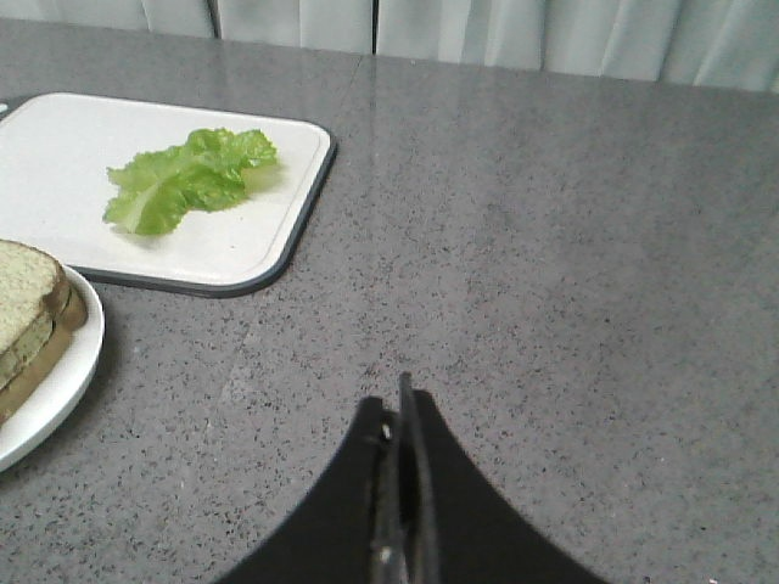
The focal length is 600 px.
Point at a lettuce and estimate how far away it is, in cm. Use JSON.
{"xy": [201, 175], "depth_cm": 47.4}
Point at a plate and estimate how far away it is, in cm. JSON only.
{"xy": [55, 398], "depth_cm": 33.8}
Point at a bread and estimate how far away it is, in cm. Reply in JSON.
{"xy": [41, 309], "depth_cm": 33.8}
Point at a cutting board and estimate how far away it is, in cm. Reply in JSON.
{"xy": [61, 140], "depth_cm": 53.2}
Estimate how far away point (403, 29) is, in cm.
69.9
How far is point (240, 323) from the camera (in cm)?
39.2
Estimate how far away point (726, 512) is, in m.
0.312
